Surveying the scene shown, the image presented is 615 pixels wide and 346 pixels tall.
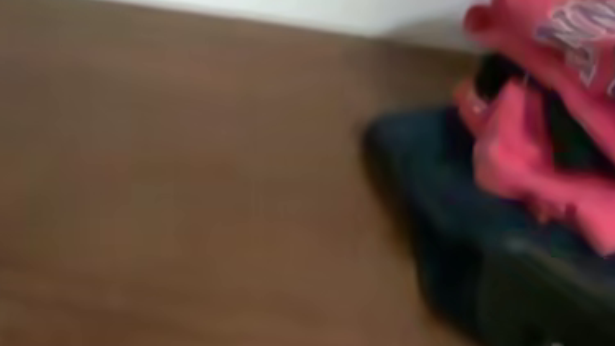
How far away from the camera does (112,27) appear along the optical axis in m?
0.533

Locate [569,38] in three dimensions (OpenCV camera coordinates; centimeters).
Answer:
(14.8, -7.8, 32.1)

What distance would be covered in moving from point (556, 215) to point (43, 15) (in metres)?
0.505

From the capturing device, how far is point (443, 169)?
37.6 cm

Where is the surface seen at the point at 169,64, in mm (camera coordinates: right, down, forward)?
(-133, -104, 496)

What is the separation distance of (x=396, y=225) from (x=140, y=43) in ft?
1.023

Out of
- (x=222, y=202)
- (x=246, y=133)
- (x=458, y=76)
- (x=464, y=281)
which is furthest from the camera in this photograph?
(x=458, y=76)

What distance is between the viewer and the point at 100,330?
0.279m

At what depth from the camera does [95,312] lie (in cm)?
28.7

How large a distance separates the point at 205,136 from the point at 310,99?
118 mm

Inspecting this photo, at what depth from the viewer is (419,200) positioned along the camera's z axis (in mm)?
366

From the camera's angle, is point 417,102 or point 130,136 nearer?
point 130,136

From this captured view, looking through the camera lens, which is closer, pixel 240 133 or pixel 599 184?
pixel 599 184

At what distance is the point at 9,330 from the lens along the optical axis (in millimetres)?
267

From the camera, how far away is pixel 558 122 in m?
0.330

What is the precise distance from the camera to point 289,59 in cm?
54.5

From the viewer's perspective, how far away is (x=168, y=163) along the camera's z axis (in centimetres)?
39.1

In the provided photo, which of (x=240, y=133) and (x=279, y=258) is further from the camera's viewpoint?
(x=240, y=133)

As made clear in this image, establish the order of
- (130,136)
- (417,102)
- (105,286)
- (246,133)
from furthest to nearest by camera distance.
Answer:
(417,102) → (246,133) → (130,136) → (105,286)

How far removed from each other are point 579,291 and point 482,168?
279 mm

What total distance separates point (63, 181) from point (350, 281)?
0.672ft

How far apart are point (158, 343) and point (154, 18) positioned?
39.4 centimetres

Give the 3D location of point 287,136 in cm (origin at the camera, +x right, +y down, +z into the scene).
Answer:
(-1.8, -3.0, 44.3)
